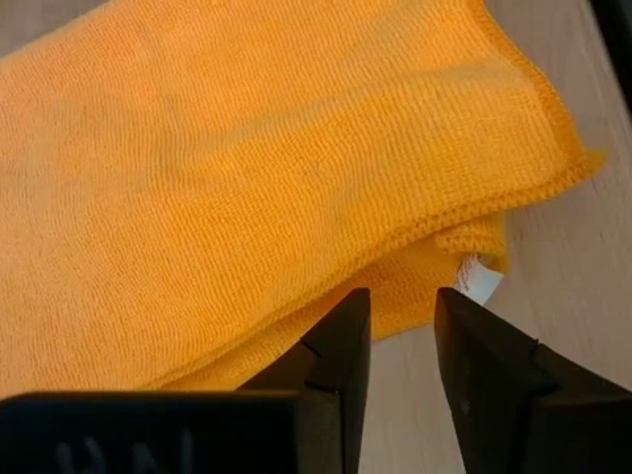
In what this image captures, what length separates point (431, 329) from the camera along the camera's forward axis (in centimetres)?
14.8

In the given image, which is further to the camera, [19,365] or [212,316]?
[19,365]

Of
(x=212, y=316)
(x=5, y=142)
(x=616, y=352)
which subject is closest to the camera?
(x=616, y=352)

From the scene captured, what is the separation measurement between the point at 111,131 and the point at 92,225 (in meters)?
0.04

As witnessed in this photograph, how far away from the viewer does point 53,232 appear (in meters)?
0.20

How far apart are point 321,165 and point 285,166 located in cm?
1.8

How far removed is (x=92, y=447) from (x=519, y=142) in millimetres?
121

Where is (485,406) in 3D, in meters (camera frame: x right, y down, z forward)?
(0.029, 0.029, 0.071)

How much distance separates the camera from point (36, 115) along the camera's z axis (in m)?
0.22

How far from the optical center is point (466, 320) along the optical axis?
0.08m

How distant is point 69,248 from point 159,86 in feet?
0.27

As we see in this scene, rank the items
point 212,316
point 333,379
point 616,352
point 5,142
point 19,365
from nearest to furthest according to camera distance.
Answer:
1. point 333,379
2. point 616,352
3. point 212,316
4. point 19,365
5. point 5,142

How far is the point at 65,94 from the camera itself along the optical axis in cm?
21.8

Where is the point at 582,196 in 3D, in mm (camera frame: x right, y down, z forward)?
(93, -14, 139)

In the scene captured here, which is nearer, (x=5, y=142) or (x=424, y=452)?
(x=424, y=452)

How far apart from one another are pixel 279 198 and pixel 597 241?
0.11 m

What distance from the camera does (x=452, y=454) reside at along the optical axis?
0.14 m

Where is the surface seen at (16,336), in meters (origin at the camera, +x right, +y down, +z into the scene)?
(-0.131, 0.044, 0.200)

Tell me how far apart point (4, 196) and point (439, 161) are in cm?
20.6

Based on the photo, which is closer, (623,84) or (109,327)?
(623,84)

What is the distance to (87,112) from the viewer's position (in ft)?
0.69

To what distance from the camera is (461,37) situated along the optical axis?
0.446 feet

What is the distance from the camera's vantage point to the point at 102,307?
7.38 inches
